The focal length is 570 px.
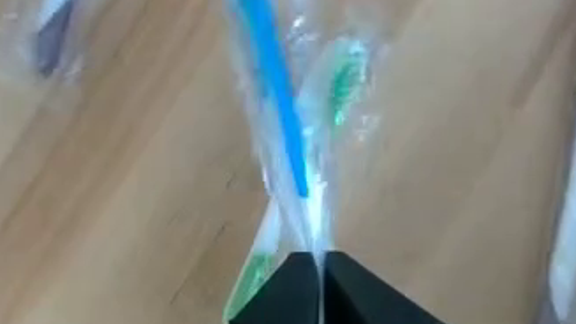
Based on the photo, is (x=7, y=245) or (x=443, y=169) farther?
(x=443, y=169)

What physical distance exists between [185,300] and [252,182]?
0.126ft

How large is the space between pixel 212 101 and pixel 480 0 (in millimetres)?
88

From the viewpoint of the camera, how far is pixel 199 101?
0.164 metres

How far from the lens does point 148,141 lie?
0.160m

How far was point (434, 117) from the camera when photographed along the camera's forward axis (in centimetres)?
17.6

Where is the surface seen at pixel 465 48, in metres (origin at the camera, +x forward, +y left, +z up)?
(0.178, -0.054, 0.035)

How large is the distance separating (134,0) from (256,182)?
0.200ft

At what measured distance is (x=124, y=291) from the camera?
0.517 ft

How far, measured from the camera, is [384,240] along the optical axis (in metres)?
0.172

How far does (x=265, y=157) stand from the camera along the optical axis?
0.545 feet

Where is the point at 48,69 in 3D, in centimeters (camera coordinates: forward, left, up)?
(15.6, 6.5, 2.5)

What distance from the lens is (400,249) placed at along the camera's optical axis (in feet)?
0.565

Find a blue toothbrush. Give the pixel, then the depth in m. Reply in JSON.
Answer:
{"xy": [263, 57], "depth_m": 0.167}

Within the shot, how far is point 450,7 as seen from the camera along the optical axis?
7.01 inches

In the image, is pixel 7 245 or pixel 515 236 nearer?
pixel 7 245

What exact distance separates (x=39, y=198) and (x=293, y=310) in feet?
0.336
